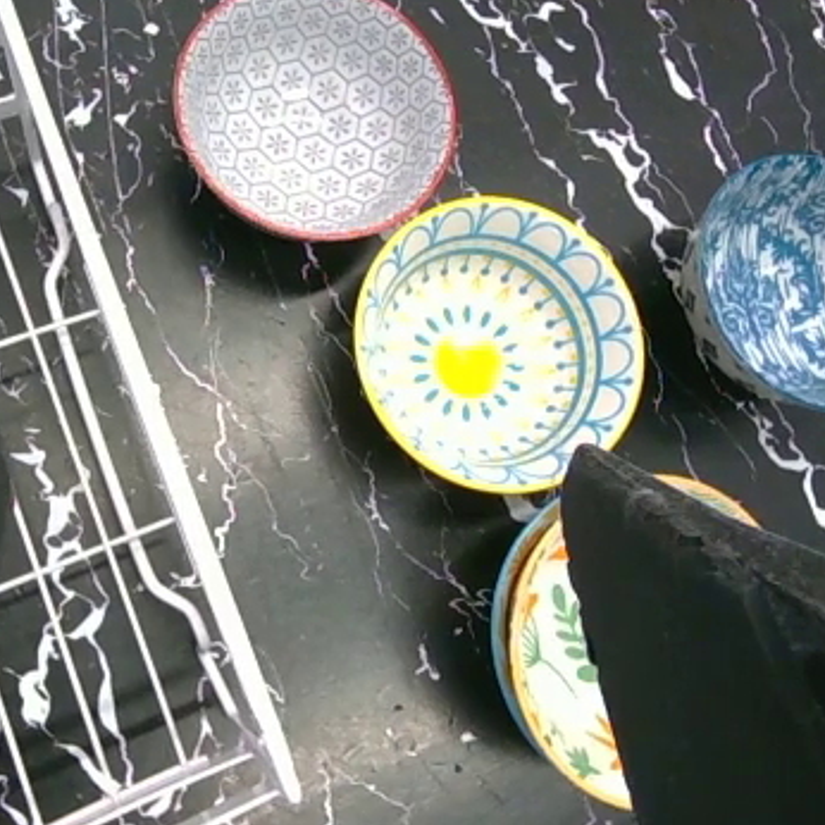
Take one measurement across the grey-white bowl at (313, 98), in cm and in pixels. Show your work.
Actual span ≈ 11.7 cm
Edge pixels: (175, 109), (454, 109)
Span in the image = 454 - 175 = 279 px
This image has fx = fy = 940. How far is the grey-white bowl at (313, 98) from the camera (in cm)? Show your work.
Depth = focal length × actual span / span in the image = 940 × 11.7 / 279 = 39.4 cm
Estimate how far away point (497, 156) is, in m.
0.456
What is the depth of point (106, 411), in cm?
39.4
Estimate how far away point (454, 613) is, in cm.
40.0
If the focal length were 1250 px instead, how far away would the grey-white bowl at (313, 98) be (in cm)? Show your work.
Depth = focal length × actual span / span in the image = 1250 × 11.7 / 279 = 52.4 cm
